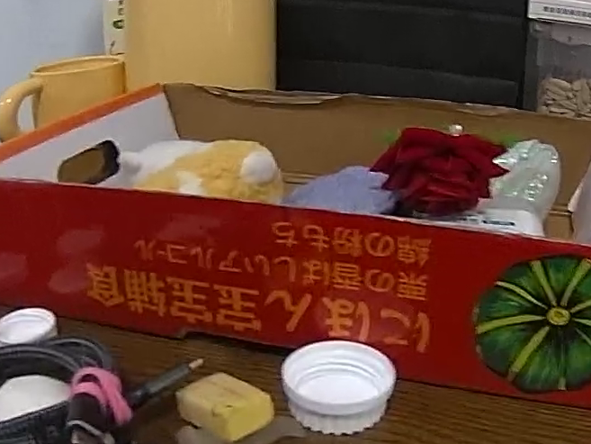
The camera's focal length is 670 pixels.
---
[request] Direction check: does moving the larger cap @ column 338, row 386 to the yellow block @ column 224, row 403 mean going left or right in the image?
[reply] Left
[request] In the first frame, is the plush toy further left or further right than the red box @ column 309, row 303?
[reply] Left
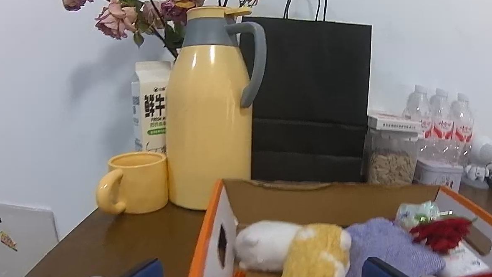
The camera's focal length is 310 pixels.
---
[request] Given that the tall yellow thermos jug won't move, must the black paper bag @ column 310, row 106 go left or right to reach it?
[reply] Left
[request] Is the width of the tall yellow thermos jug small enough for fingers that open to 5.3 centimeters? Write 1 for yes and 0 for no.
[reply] 0
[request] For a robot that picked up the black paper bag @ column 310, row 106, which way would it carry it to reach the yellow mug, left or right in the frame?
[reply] Left
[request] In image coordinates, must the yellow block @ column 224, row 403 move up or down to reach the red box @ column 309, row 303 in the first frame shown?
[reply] Up
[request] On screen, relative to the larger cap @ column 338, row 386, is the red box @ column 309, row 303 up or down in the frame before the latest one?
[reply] Up
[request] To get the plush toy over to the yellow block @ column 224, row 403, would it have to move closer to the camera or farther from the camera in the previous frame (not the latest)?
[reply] Closer
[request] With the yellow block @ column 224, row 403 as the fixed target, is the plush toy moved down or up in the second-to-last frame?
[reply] Down
